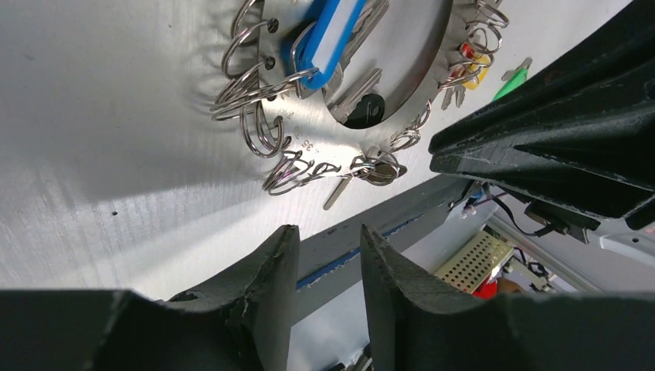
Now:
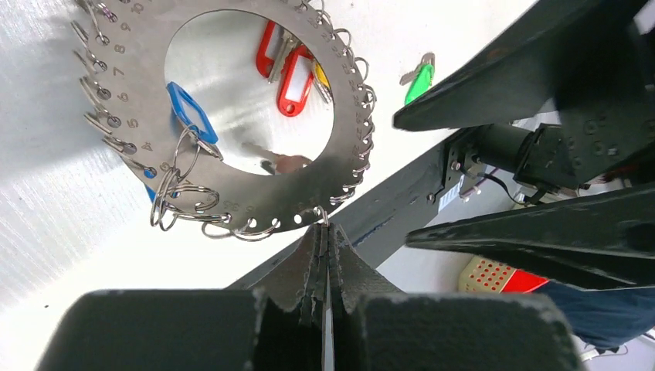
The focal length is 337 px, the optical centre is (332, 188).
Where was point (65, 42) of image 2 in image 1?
out of view
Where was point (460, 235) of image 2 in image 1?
moved
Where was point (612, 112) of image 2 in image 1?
out of view
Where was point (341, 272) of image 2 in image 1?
on the gripper
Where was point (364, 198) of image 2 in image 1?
[414, 187]
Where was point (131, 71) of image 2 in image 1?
out of view
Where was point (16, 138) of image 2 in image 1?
out of view
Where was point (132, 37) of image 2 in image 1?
out of view
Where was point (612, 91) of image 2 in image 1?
out of view
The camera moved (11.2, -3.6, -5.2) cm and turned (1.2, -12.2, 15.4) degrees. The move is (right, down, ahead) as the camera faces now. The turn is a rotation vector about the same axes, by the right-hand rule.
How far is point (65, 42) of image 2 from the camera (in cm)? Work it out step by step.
Match in image 1: out of view, so can't triangulate
Depth by eye ≈ 14.9 cm
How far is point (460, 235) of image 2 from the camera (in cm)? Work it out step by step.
Match in image 1: it moved, so can't triangulate
Depth by eye ≈ 13.6 cm
